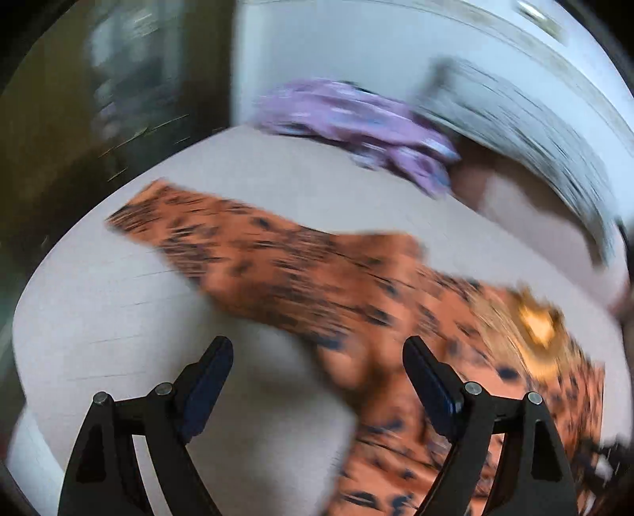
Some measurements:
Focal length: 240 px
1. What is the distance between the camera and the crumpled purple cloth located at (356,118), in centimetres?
Approximately 41.0 centimetres
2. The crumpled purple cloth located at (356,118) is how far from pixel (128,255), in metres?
Approximately 0.453 metres
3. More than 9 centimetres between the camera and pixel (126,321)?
Yes
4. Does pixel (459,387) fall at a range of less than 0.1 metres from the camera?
Yes
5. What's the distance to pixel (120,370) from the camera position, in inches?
Approximately 5.4 inches
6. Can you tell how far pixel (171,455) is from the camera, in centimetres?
Approximately 4.1 centimetres
